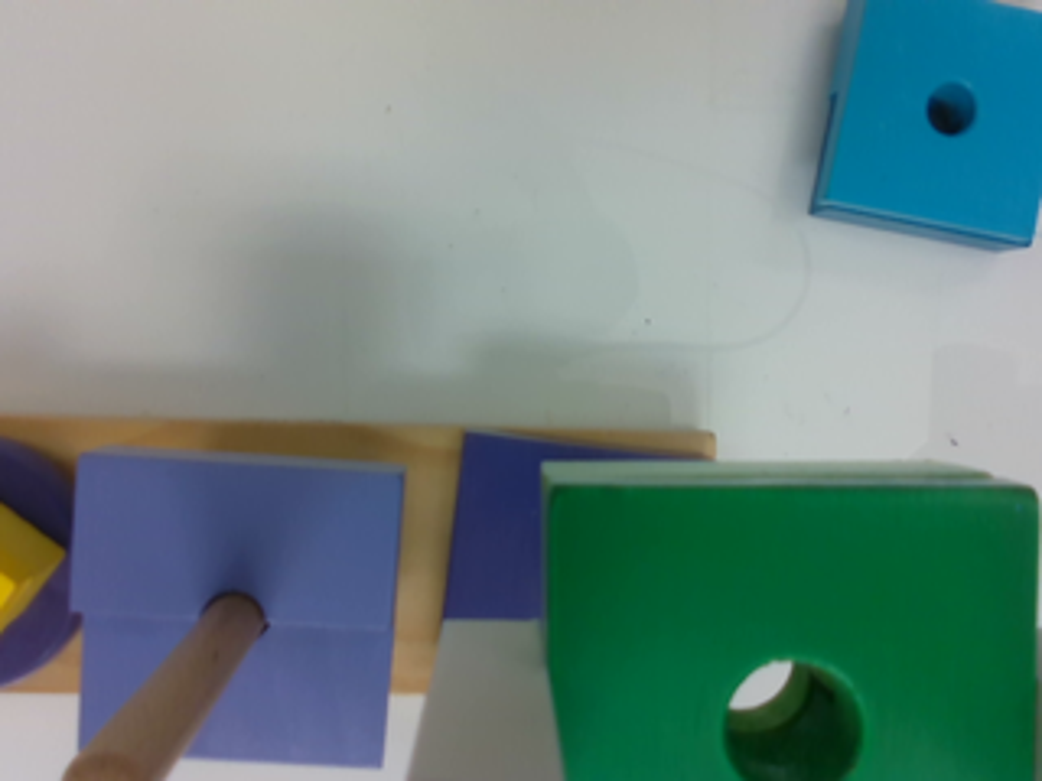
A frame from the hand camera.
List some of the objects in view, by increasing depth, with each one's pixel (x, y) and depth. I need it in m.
- blue square block: [157, 535], 0.240 m
- purple rectangular block: [157, 535], 0.240 m
- purple rectangular block: [301, 694], 0.251 m
- yellow block: [27, 558], 0.273 m
- dark purple round block: [34, 489], 0.288 m
- purple rectangular block: [496, 532], 0.299 m
- wooden peg board: [431, 453], 0.313 m
- blue square block: [936, 105], 0.326 m

